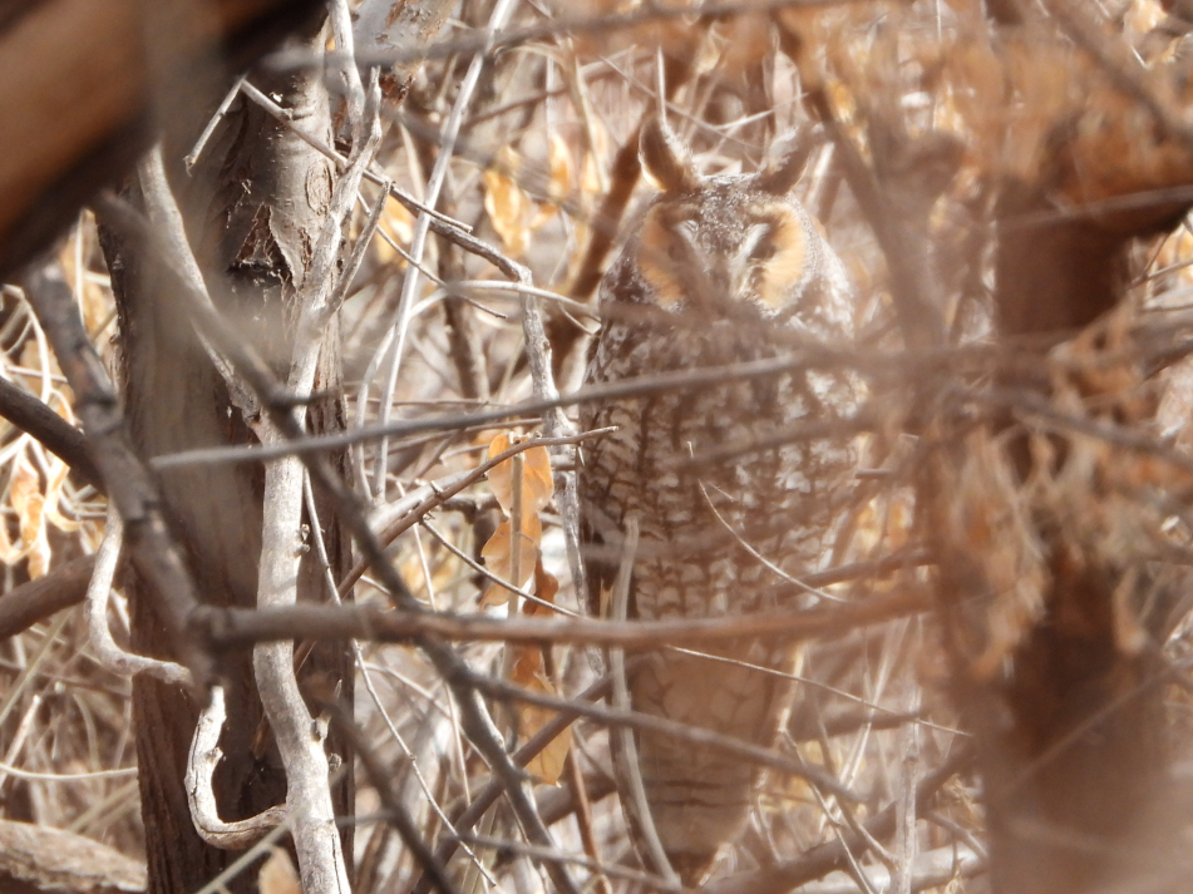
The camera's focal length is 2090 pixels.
> Does the dry leaf located at (543, 685) lie farther from the camera than point (670, 431)? Reply YES or NO.
NO.
> What's the distance to point (104, 83) from the camera position? Reply in plain English.
The distance from the camera to point (104, 83) is 54.5 centimetres.
> Give an estimate of the distance between point (241, 265) and the dry leaf located at (543, 685). Reply in plain English.
A string stretched from point (241, 265) to the dry leaf located at (543, 685) would measure 21.2 centimetres.
> If you stretched a string from point (388, 23) straight to point (670, 431), how long would it be? Reply in plain English.
Point (388, 23) and point (670, 431) sit about 26.0 centimetres from each other.
> camera to point (241, 265) distance pls
Reply in plain English.
The estimated depth of point (241, 265) from the camera is 85.5 centimetres.
> Judge whether point (388, 23) lies more than 59 centimetres away from the camera. Reply YES or NO.
YES.
